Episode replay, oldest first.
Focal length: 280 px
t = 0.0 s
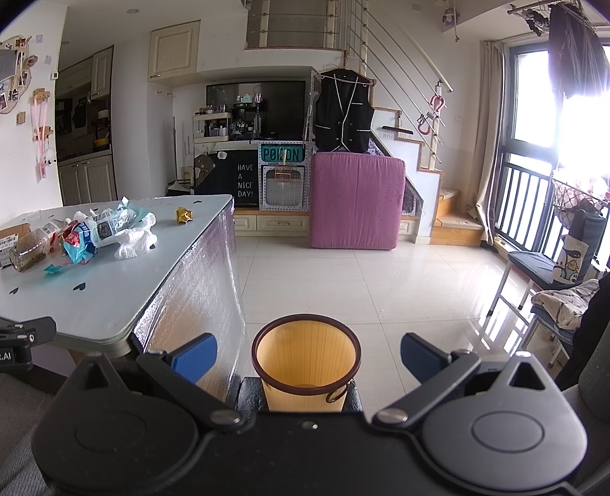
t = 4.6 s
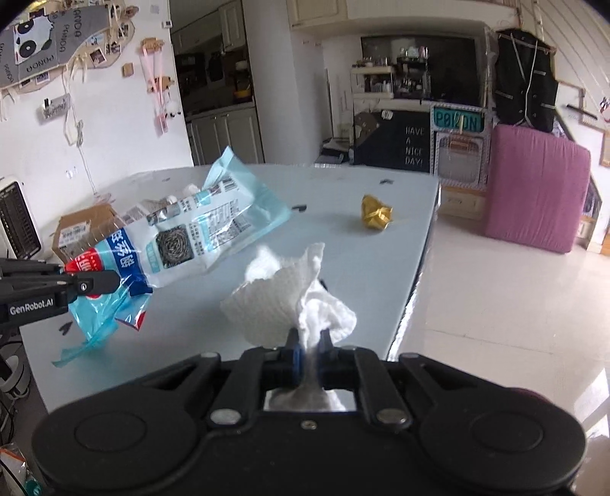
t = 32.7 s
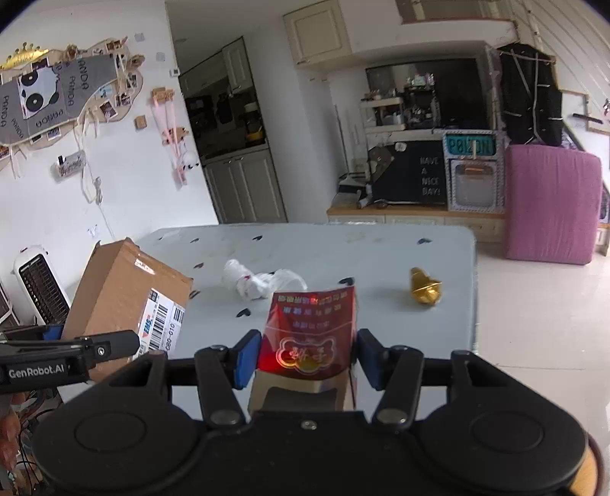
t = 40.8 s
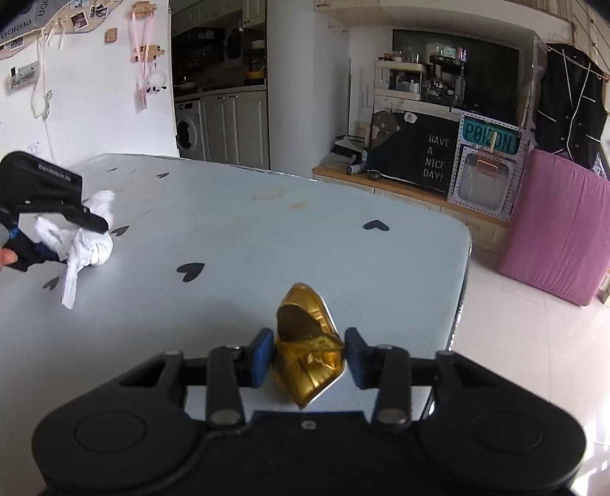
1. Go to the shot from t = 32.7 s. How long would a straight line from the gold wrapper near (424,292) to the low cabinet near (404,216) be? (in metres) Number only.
1.82
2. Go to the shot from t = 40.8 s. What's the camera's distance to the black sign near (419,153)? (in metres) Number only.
1.63
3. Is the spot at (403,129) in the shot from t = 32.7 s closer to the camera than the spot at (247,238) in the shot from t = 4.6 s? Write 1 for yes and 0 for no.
0
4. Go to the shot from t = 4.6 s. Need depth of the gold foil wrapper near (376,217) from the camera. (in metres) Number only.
0.36
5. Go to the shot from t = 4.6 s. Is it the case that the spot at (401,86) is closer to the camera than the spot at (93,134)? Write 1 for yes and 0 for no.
0
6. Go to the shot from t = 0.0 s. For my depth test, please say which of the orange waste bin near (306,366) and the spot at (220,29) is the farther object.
spot at (220,29)
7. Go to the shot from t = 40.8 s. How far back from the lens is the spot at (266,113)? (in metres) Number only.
2.02
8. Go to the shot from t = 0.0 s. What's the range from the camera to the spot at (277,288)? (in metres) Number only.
1.76
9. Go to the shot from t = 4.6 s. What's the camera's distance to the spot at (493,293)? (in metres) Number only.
1.24
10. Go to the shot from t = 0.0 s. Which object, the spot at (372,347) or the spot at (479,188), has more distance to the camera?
spot at (479,188)
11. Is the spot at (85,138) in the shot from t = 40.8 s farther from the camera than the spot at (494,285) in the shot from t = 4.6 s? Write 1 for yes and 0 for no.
0
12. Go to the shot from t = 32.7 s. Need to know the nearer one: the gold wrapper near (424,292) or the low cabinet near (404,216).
gold wrapper
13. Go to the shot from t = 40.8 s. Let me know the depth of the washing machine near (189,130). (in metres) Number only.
2.50
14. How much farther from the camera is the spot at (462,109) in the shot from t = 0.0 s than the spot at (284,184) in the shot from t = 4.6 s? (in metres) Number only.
1.73
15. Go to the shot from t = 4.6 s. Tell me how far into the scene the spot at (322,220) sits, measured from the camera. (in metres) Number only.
0.41
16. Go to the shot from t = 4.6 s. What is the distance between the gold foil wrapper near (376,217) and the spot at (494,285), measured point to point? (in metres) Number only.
1.28
